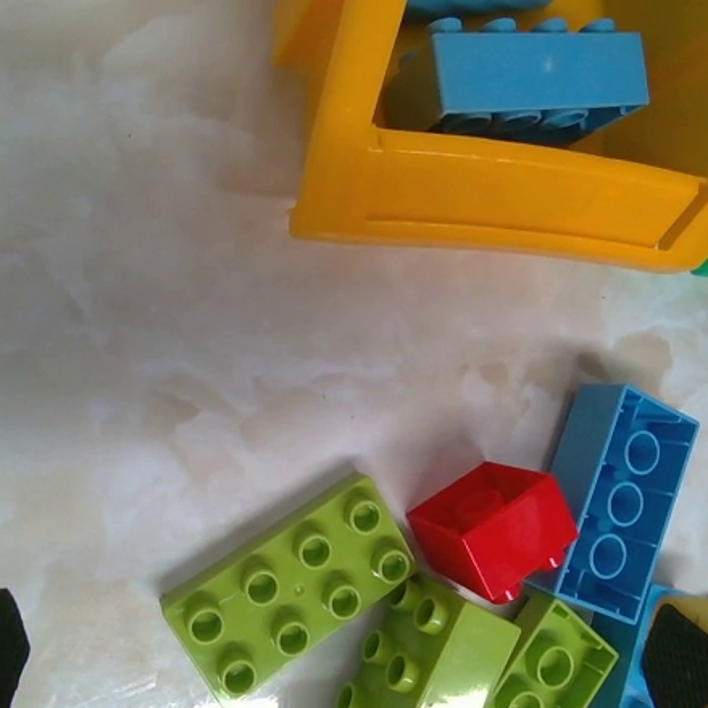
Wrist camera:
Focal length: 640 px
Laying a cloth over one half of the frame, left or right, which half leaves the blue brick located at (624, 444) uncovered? left
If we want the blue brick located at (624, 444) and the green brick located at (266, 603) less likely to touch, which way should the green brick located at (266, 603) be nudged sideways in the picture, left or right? left
